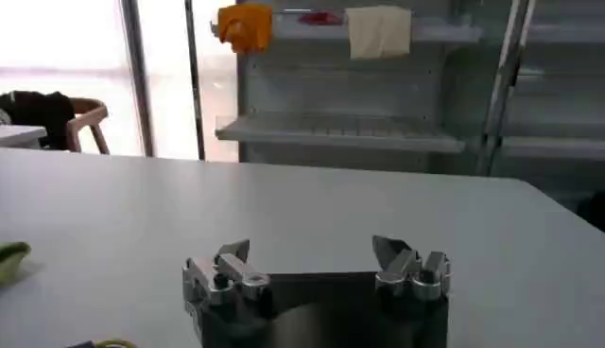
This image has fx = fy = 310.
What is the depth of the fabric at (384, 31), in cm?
96.9
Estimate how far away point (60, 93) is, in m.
1.719
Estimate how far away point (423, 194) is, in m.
0.506
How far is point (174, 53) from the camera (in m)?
1.710
